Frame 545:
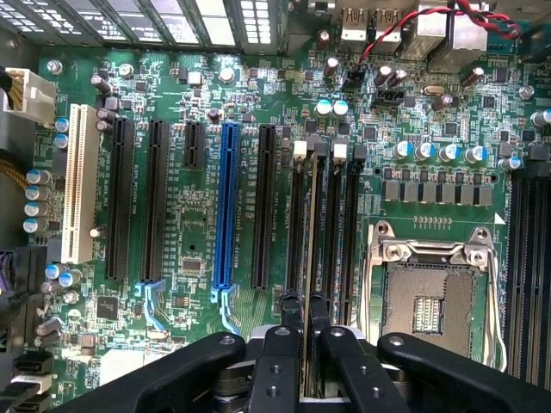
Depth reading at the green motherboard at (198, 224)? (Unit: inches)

7.6

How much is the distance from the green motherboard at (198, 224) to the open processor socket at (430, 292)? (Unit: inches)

5.4

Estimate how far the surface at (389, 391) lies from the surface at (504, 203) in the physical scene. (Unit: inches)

6.4

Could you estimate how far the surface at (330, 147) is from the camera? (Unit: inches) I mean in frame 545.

7.3

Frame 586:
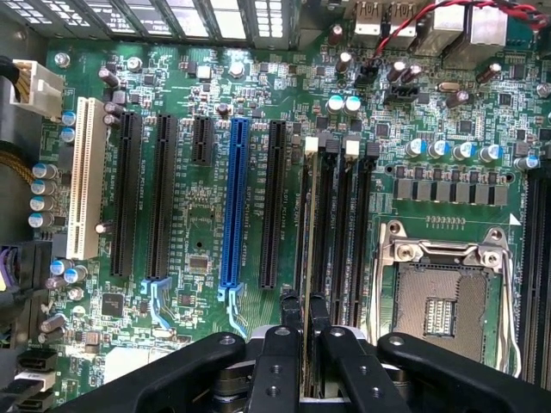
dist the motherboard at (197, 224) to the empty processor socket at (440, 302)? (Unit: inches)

5.5

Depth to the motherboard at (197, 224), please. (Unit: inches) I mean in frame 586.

7.5

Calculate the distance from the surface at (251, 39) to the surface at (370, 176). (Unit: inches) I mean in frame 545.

3.9

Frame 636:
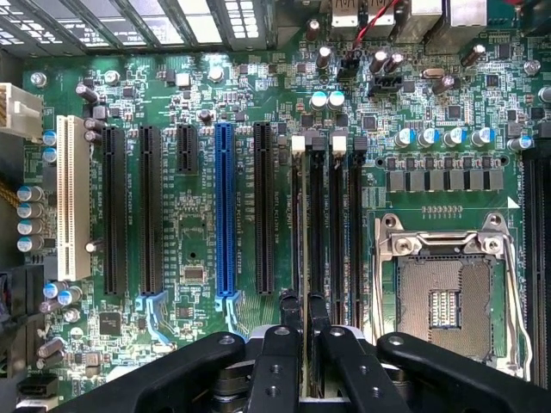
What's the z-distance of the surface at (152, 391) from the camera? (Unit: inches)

3.1

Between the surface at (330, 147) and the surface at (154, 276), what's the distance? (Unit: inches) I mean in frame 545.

4.7

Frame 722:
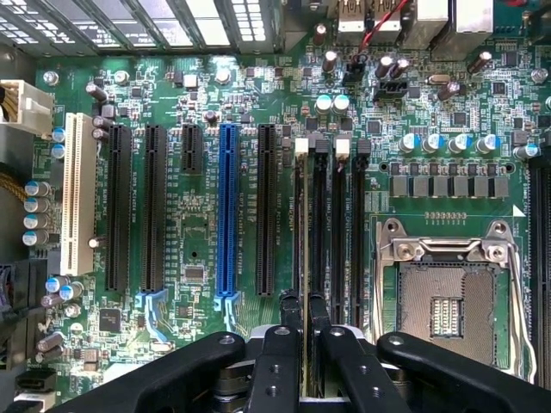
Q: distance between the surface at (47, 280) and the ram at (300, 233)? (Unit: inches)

5.6

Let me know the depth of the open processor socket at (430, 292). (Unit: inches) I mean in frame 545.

7.4

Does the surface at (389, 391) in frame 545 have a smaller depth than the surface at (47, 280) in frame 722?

yes

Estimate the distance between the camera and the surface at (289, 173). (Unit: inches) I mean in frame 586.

7.4

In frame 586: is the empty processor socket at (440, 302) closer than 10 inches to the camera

yes

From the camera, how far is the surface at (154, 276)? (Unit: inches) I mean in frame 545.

7.3

